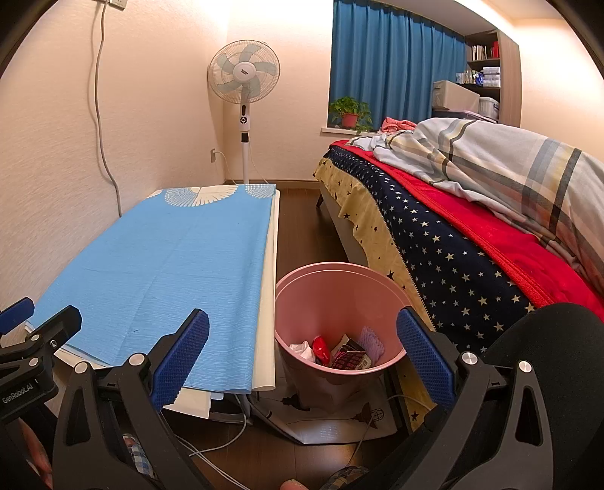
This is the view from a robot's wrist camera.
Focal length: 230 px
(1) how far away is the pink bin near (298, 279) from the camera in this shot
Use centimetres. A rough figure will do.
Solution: About 44 cm
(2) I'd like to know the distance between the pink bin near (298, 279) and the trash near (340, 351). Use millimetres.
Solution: About 192 mm
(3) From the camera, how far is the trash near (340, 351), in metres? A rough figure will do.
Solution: About 0.47 m
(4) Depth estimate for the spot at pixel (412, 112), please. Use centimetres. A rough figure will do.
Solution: About 198 cm
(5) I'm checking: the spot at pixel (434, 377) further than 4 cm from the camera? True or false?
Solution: True
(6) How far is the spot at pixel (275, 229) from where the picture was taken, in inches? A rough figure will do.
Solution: About 20 in
